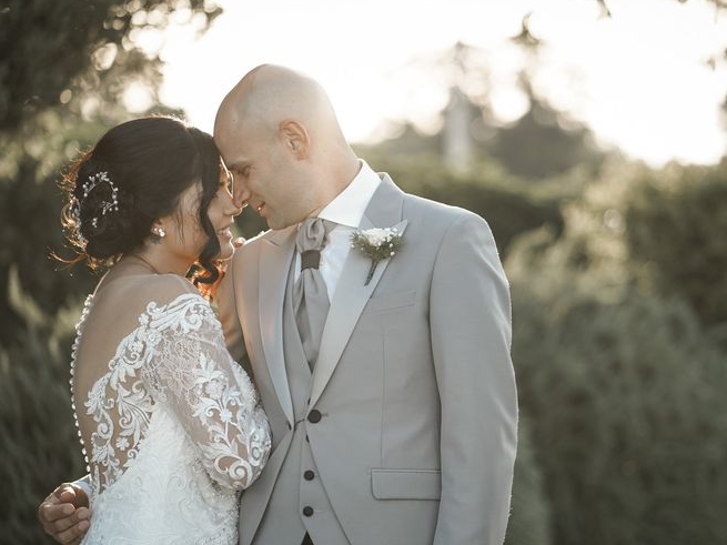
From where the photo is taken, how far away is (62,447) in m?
4.84

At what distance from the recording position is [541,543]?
5.67 metres

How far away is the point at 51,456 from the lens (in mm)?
4850

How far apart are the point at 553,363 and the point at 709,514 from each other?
4.94ft

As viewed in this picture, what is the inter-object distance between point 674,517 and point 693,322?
6.29ft

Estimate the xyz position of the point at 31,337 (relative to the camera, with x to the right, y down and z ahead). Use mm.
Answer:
(-1603, 317, 5387)

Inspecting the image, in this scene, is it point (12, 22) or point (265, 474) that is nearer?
point (265, 474)

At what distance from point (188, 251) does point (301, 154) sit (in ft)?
1.61

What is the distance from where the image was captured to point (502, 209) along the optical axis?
14830 mm

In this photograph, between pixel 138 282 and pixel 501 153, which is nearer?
pixel 138 282

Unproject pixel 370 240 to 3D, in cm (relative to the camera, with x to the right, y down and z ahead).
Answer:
(2, -9, 315)

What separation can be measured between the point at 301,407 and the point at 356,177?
73 cm

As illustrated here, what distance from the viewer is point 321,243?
327 cm

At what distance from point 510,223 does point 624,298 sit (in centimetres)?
658

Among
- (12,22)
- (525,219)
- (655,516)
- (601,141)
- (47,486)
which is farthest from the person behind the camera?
(601,141)

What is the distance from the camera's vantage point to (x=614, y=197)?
1083cm

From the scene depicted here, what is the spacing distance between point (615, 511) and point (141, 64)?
14.3 ft

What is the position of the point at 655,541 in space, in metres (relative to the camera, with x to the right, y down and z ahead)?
(1.92, 1.77, 7.14)

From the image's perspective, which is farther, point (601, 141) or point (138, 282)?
point (601, 141)

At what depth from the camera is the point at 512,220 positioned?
14.9 meters

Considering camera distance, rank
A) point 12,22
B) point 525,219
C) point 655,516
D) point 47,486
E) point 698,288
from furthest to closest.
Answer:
point 525,219 > point 698,288 > point 655,516 > point 47,486 > point 12,22

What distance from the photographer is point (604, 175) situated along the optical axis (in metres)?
11.6

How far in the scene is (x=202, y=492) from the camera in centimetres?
330
